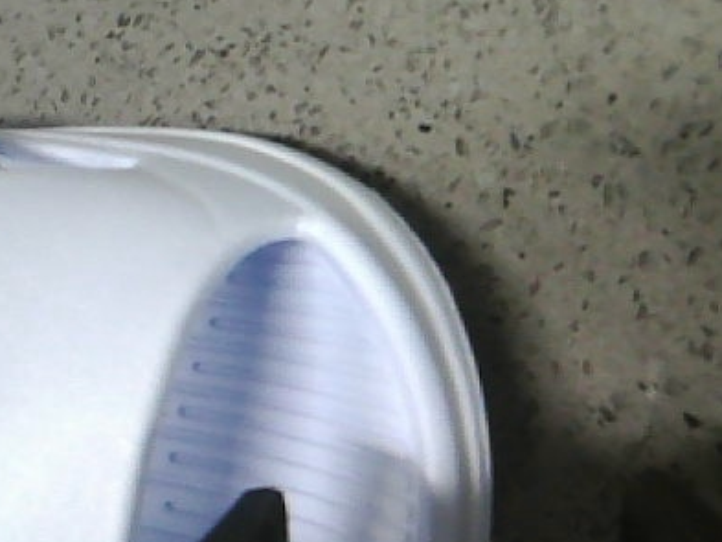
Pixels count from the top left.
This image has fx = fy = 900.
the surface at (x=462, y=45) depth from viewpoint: 6.5 in.
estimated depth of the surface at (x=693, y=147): 5.6 in.
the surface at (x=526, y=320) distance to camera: 6.0 in.
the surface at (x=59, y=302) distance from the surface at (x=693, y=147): 4.0 in.
